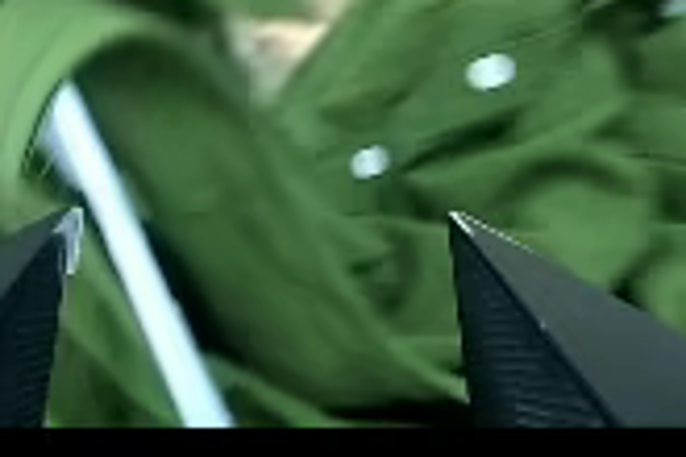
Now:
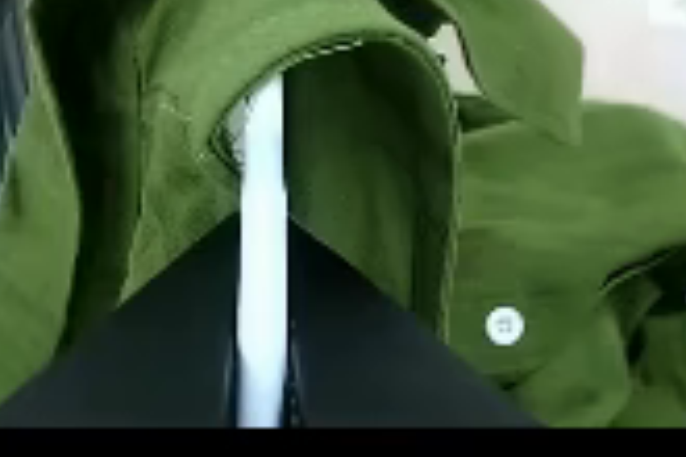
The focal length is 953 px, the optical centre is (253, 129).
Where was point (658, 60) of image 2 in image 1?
out of view
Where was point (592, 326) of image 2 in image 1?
[579, 53]
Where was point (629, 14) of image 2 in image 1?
out of view
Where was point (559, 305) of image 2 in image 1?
[542, 47]
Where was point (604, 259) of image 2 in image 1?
out of view
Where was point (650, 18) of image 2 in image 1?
out of view
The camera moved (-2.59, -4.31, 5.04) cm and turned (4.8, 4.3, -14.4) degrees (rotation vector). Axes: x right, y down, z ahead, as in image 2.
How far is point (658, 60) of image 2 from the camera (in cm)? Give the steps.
In image 1: out of view, so can't triangulate
Estimated depth ≈ 54.9 cm
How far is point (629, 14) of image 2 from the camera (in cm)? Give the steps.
In image 1: out of view, so can't triangulate
Estimated depth ≈ 58.1 cm
